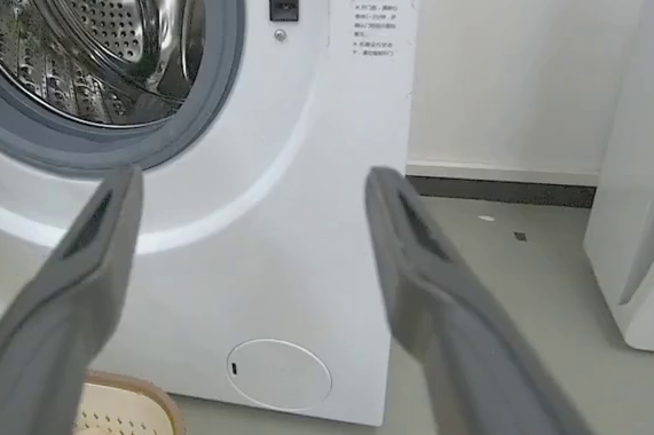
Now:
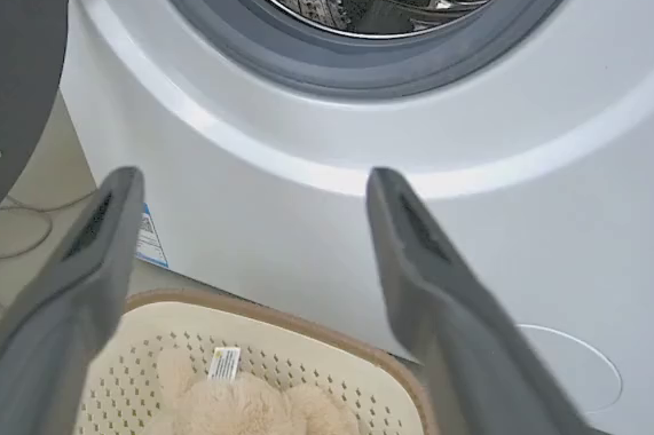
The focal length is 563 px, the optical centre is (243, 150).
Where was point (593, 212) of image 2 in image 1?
[276, 243]
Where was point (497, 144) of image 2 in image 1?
[208, 201]
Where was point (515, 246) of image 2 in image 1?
[234, 278]
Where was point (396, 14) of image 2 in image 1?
[159, 104]
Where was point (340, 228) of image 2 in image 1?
hidden
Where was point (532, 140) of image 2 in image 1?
[229, 195]
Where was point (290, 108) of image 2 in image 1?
[54, 188]
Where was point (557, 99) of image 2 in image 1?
[238, 164]
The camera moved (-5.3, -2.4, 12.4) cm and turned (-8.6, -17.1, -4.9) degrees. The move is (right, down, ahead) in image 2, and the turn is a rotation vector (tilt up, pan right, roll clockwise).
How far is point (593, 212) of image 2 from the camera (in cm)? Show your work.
Same point in image 1: (276, 243)
Lens distortion: small
Without the rotation = (276, 243) rotated by (8.6, 17.1, 4.9) degrees = (446, 170)
Shift in x = 446 - 593 = -147 px
Pixels from centre = 446 - 243 = 203 px
Depth = (focal length * move right - pixels from centre * move ahead) / shift = (563 * (-5.3) - 203 * 12.4) / (-147) = (-2983.9 - 2517.2) / (-147) = -5501.1 / (-147) = 37.4 cm
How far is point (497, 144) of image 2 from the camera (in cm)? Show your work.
Same point in image 1: (208, 201)
Lens distortion: small
Without the rotation = (208, 201) rotated by (8.6, 17.1, 4.9) degrees = (378, 120)
Shift in x = 378 - 497 = -119 px
Pixels from centre = 378 - 243 = 135 px
Depth = (focal length * move right - pixels from centre * move ahead) / shift = (563 * (-5.3) - 135 * 12.4) / (-119) = (-2983.9 - 1674) / (-119) = -4657.9 / (-119) = 39.1 cm
